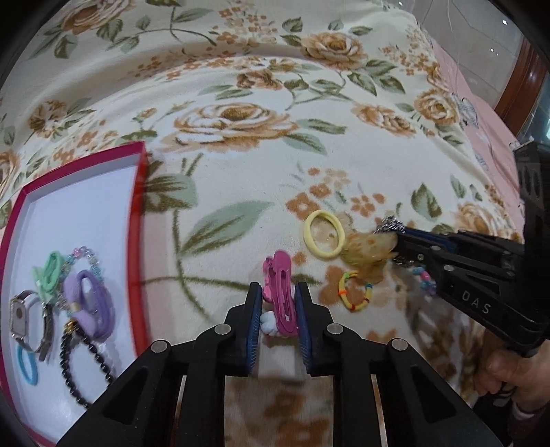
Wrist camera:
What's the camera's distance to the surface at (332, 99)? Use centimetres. 31.1 centimetres.
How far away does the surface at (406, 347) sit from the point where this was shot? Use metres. 0.062 metres.
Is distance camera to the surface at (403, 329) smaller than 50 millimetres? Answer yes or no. No.
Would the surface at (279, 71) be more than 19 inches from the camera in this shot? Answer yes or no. No.
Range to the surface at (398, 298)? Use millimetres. 140 millimetres.
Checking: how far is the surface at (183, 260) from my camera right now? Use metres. 0.141 metres.
